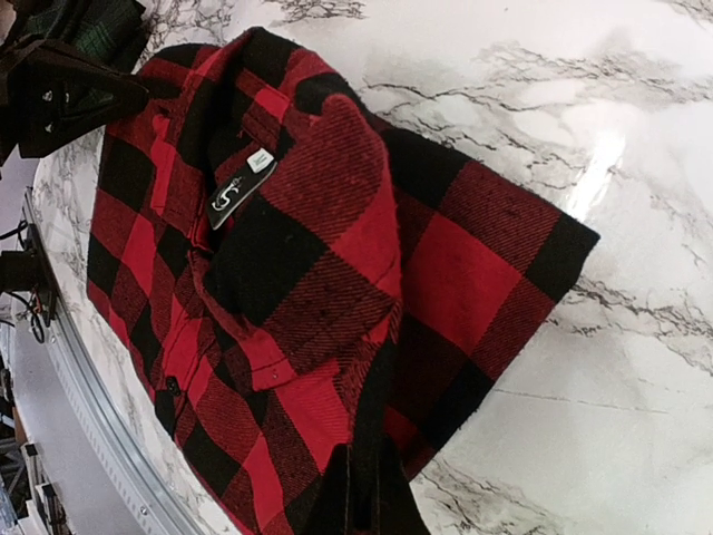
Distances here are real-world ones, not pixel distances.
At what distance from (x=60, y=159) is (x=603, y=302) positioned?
61.4 cm

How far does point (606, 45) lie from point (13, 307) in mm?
967

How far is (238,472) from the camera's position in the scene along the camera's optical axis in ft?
0.541

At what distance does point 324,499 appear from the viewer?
6.6 centimetres

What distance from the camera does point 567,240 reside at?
0.132 meters

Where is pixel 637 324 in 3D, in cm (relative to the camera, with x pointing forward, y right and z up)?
(12.0, 11.4, -2.4)

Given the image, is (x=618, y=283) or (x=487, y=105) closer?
(x=618, y=283)

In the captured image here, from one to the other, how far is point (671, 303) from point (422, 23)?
0.171 metres

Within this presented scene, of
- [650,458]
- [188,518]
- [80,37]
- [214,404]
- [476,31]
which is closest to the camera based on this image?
[650,458]

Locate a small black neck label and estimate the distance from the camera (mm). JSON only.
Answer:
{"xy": [240, 184], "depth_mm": 166}

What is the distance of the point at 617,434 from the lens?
4.73 inches

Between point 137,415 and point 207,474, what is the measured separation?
0.161 m

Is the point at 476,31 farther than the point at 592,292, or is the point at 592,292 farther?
the point at 476,31

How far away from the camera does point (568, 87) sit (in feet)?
0.435

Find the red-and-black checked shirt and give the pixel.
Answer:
(302, 256)

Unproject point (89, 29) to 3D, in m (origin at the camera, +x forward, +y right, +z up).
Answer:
(0.284, -0.268, 0.244)

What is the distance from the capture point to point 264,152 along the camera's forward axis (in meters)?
0.160

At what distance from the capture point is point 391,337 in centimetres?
10.5

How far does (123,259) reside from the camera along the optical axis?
232 millimetres
